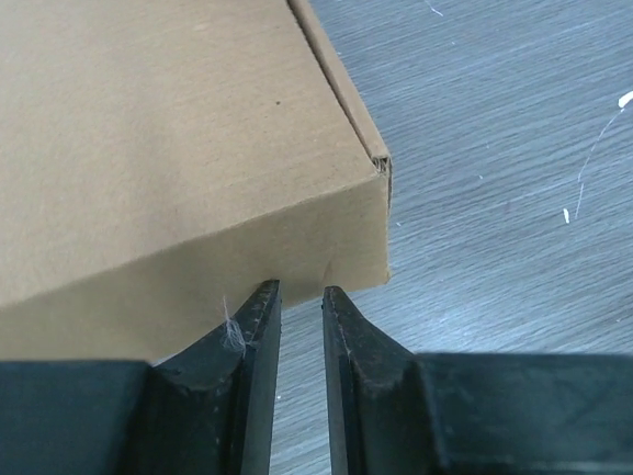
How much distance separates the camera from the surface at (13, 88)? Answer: About 15.3 centimeters.
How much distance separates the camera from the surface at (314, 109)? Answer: About 13.7 centimeters.
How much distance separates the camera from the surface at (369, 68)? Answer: About 25.6 centimeters.
